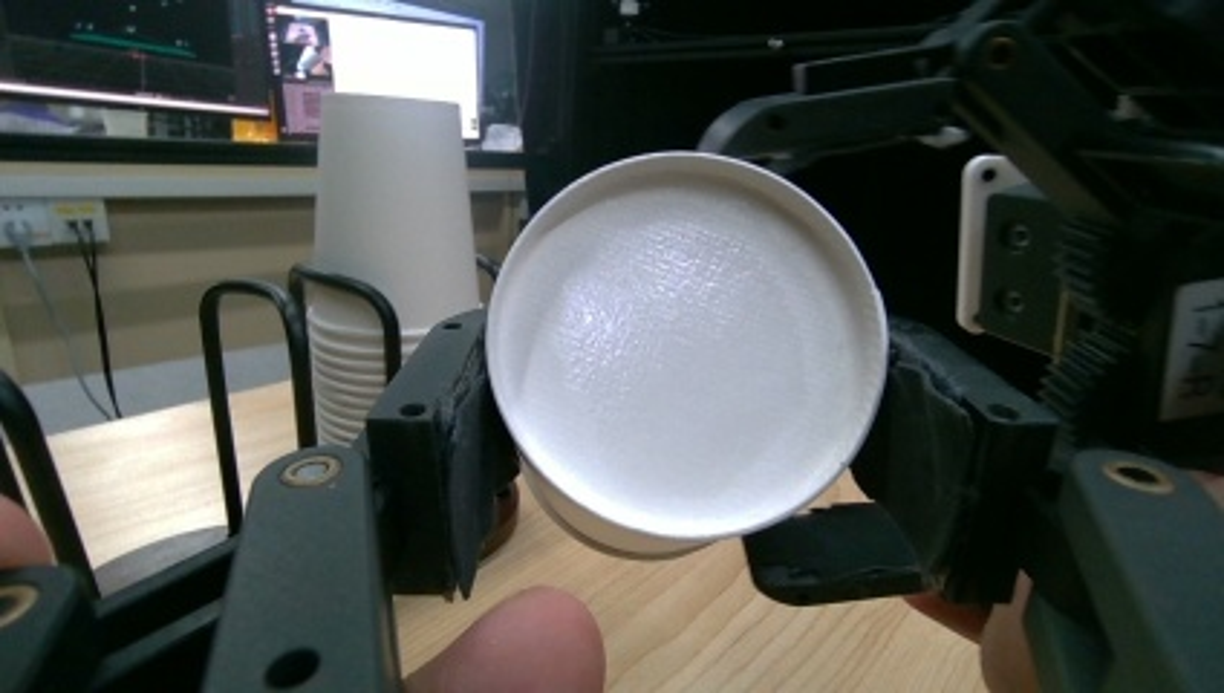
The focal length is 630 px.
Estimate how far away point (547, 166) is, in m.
1.54
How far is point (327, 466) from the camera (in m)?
0.07
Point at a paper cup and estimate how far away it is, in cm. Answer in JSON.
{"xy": [691, 330], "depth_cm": 9.1}
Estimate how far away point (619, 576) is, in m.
0.29
